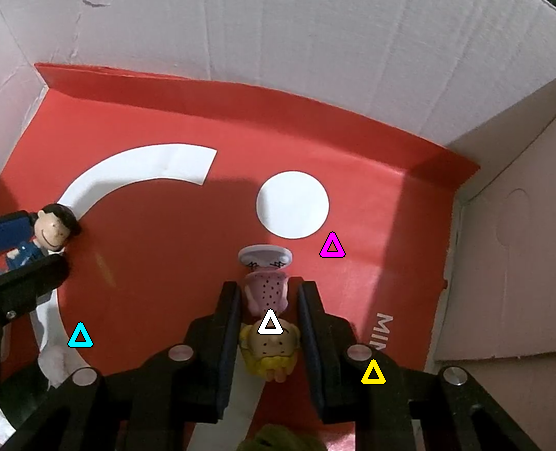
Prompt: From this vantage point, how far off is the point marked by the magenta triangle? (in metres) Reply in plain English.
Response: Somewhere near 0.137 m.

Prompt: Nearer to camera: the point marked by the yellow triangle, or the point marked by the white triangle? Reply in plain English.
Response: That would be the point marked by the yellow triangle.

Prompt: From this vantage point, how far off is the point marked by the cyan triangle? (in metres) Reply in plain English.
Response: It's 0.117 m away.

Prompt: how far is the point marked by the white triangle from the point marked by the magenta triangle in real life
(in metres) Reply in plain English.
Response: The distance is about 0.051 m.

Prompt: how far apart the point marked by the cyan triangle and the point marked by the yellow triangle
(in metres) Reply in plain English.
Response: Around 0.122 m.

